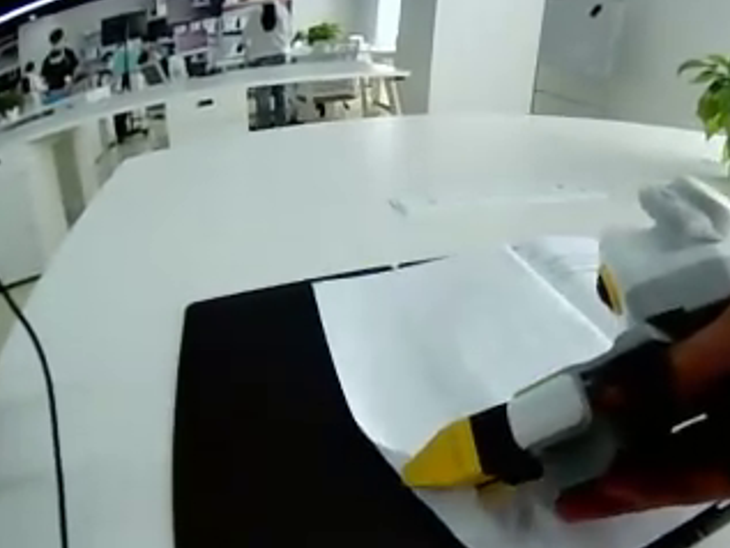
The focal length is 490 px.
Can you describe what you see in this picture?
A gripper with a yellow tip is over white paper and a black mat on a white table, with people and desks in an office-like room behind.
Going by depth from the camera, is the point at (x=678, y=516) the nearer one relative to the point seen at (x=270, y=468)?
yes
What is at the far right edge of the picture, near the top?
A green leafy plant
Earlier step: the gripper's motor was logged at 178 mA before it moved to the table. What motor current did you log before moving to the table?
The motor current logged was 178 mA.
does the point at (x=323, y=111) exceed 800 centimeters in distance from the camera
no
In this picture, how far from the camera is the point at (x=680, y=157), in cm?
90.2 centimeters
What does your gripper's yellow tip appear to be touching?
A white sheet of paper
